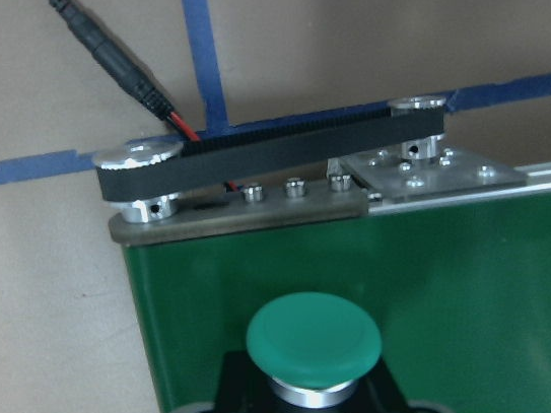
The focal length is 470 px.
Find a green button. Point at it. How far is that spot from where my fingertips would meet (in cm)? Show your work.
Where the fingertips would meet: at (301, 379), depth ~ 16.0 cm
Green button: at (313, 340), depth ~ 13.3 cm
Forward = object depth - fingertip depth = 13.3 - 16.0 = -2.7 cm
Right of the fingertips ~ 0.1 cm
Down from the fingertips ~ -2.1 cm
Straight-line distance = sqrt(forward**2 + right**2 + down**2) = sqrt((-2.7)**2 + 0.1**2 + (-2.1)**2) = 3.4 cm
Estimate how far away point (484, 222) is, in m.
0.155
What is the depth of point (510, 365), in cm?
17.5
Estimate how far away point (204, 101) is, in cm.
20.3
